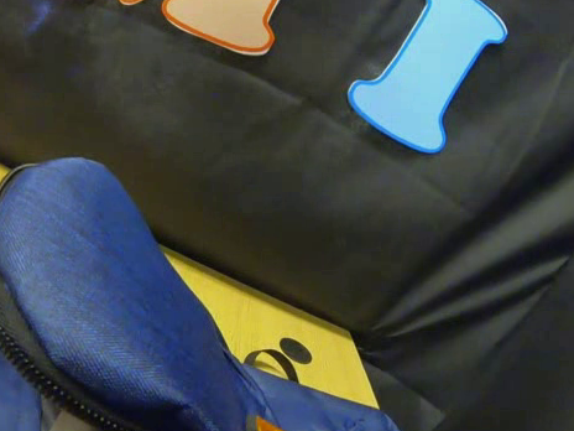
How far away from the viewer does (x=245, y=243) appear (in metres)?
0.525

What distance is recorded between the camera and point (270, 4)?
39.5 centimetres

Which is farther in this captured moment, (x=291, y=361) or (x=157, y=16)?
(x=291, y=361)

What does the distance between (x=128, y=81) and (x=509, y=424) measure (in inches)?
31.35

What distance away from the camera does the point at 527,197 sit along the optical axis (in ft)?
1.648

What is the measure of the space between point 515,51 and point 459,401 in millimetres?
644

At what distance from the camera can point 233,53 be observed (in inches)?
16.53

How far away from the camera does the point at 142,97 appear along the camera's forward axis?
1.440 ft

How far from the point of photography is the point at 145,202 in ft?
1.636

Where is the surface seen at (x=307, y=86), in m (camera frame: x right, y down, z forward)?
(0.026, -0.171, 0.438)

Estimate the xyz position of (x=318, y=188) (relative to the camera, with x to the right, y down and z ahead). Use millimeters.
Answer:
(40, -38, 491)

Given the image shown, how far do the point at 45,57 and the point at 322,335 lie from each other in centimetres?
58.8

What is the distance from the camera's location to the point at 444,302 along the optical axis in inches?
22.12

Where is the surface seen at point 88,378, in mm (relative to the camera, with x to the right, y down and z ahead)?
(-48, 45, 80)

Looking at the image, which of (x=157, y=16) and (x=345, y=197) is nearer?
(x=157, y=16)

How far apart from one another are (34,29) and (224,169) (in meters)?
0.344

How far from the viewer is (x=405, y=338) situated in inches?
23.33

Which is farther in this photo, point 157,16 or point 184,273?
point 184,273

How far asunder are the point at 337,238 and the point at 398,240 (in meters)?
0.086

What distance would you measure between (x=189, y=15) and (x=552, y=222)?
1.952 ft

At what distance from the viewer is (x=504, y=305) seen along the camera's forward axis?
55.8 centimetres
